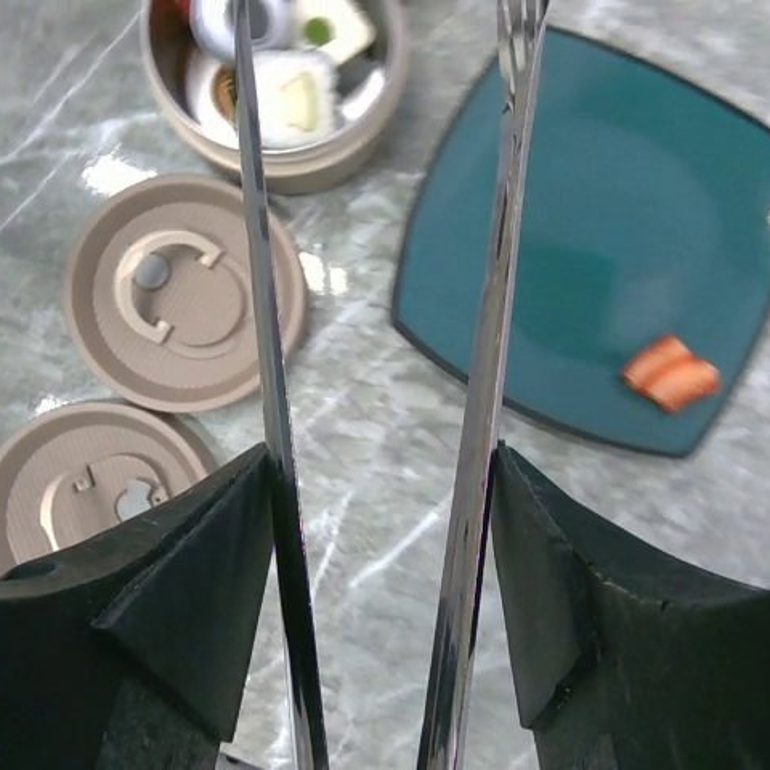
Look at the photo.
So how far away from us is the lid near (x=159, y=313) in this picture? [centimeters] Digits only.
30.2

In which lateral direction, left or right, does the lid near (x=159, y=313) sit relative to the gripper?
left

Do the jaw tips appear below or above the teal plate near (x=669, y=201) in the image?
below

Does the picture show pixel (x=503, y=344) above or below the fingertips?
above

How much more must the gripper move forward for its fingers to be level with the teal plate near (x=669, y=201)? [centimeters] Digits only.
19.5

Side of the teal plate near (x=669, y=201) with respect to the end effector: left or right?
right

